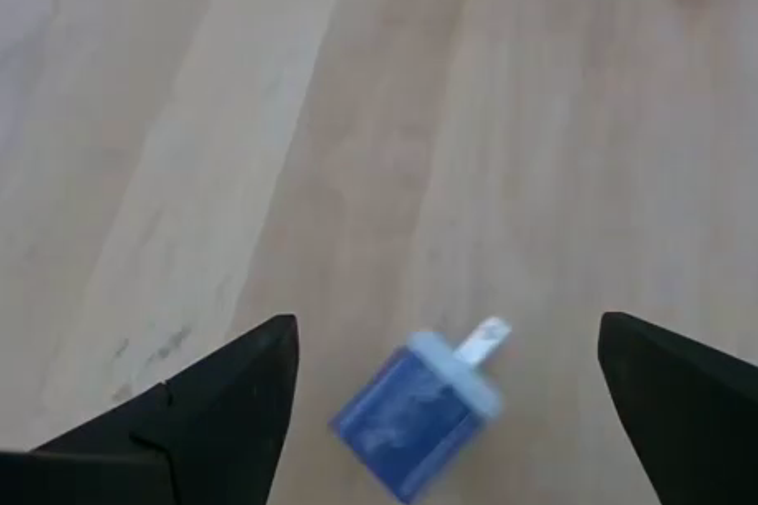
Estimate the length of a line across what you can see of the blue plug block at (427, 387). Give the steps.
True size ≈ 2.6 cm
Endpoints: (393, 355), (474, 432)
Apparent size = √((474 - 393)² + (432 - 355)²) = 112 px
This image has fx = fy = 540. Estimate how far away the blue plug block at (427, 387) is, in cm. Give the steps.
Distance = focal length × true size / apparent size = 540 × 2.6 / 112 = 12.5 cm
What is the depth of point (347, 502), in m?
0.145
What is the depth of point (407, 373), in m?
0.127
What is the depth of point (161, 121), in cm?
18.2
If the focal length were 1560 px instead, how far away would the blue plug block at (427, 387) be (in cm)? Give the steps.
Distance = focal length × true size / apparent size = 1560 × 2.6 / 112 = 36.2 cm
